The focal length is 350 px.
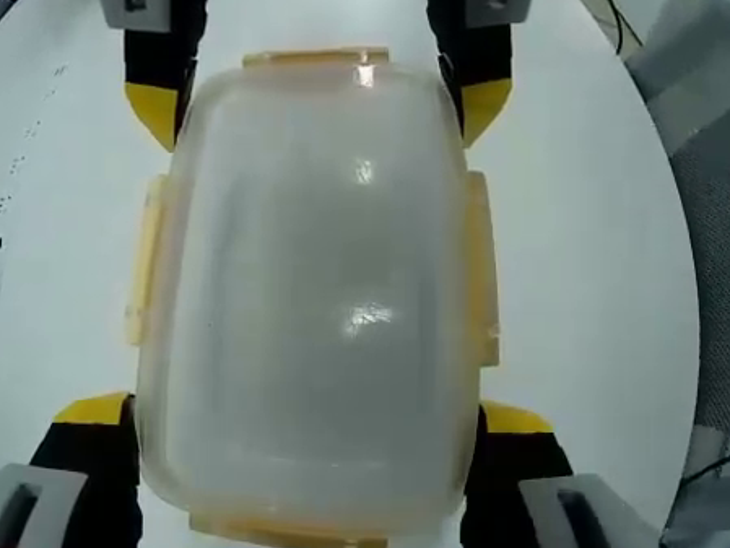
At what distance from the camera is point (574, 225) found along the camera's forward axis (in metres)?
0.185

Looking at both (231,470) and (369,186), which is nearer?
(231,470)

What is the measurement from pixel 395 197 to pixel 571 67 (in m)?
0.249

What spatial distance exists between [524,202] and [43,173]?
0.365 m

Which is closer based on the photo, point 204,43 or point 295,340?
point 295,340

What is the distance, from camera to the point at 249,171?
0.118 meters

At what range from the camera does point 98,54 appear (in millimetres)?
217

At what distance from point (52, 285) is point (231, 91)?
187 mm

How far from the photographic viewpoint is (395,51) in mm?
211

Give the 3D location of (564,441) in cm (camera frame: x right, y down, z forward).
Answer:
(11.8, 9.6, 15.6)

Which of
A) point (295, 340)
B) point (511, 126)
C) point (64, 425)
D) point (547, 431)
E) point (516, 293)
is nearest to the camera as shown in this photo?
point (64, 425)

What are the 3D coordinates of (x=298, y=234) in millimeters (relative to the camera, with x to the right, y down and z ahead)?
(-22, -13, 114)

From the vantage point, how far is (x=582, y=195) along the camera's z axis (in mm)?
190

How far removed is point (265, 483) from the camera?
91mm

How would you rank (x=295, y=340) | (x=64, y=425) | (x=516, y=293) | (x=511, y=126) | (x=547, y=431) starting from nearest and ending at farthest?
(x=64, y=425), (x=547, y=431), (x=295, y=340), (x=516, y=293), (x=511, y=126)

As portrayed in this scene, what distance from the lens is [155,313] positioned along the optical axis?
0.344 ft

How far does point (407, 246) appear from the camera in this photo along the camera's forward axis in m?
0.114

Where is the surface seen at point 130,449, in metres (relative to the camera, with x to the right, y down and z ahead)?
(-0.060, 0.050, 0.069)

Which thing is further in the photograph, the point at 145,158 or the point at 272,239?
the point at 145,158

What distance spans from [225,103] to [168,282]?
7.8 centimetres

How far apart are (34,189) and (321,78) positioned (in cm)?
26.2

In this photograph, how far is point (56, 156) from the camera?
0.189 m

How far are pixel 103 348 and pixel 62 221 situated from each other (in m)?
0.106
